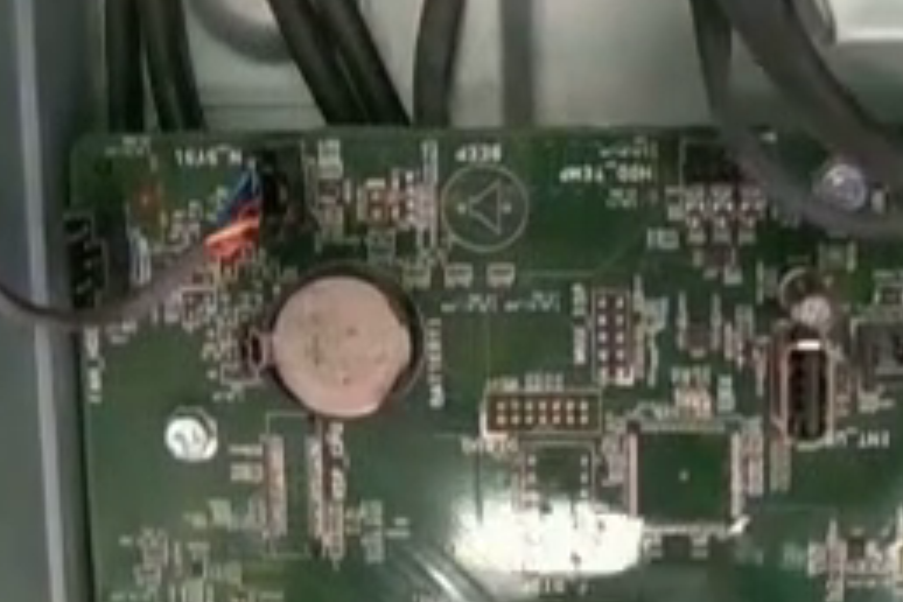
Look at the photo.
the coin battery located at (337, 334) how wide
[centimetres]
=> ~2.2 centimetres
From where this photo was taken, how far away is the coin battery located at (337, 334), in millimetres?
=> ~195 millimetres
